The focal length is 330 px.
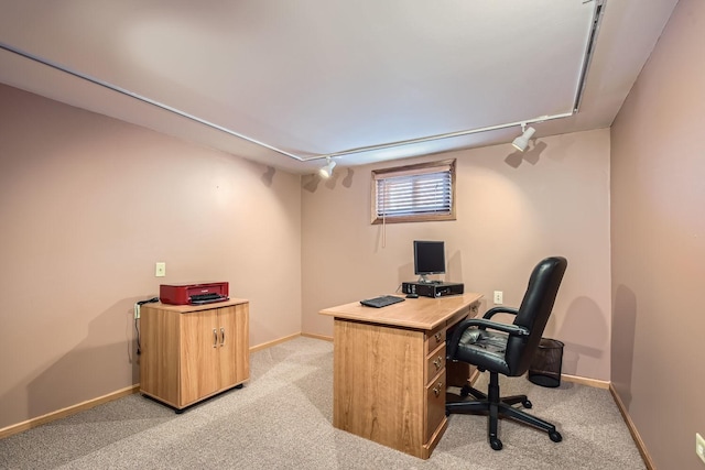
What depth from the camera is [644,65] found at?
6.12 feet

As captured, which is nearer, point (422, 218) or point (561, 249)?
point (561, 249)

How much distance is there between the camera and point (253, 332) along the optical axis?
12.6 ft

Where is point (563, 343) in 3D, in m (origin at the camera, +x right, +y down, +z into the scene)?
(1.88, 0.97, 2.91)

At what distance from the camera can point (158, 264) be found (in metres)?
2.95

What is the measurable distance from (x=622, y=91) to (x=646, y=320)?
59.3 inches

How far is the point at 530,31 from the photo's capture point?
160cm

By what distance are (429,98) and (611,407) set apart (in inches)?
106

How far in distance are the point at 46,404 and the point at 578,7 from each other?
3.91 metres

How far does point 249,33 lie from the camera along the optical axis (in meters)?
1.62

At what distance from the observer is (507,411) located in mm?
2172

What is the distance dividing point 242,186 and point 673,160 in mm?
3564

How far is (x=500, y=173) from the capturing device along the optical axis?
3.27m

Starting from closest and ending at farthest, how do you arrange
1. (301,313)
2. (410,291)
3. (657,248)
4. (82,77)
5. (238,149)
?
(657,248)
(82,77)
(410,291)
(238,149)
(301,313)

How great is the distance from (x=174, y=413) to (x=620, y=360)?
131 inches

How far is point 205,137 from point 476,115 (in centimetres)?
243

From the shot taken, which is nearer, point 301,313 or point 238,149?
point 238,149

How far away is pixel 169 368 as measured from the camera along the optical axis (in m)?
2.48

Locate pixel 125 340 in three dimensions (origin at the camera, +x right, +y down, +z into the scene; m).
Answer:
(-1.90, 0.88, 2.72)

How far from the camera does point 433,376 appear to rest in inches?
78.1

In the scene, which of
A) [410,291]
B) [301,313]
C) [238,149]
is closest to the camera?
[410,291]

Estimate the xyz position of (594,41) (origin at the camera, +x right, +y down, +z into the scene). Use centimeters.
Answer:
(122, -98, 164)
